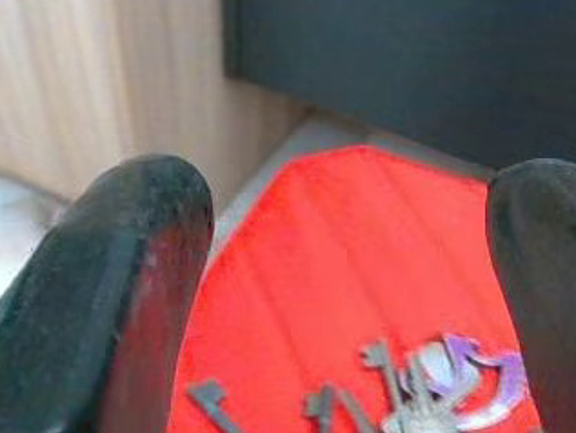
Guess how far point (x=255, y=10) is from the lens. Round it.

Point (x=255, y=10) sits about 81 cm away.

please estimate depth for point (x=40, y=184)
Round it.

It's about 94 cm away.

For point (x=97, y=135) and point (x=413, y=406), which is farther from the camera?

Point (x=97, y=135) lies farther out.

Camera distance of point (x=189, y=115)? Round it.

It's 86 cm away.

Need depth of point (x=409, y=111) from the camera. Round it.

Maybe 80 cm.

